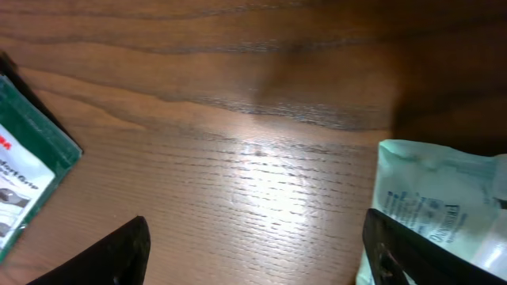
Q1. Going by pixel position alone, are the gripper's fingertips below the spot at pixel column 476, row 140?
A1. Yes

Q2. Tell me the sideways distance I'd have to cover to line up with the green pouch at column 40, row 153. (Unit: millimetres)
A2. Left: 164 mm

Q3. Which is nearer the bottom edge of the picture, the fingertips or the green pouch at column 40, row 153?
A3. The fingertips

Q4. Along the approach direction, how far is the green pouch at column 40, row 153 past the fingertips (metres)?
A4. 0.102 m

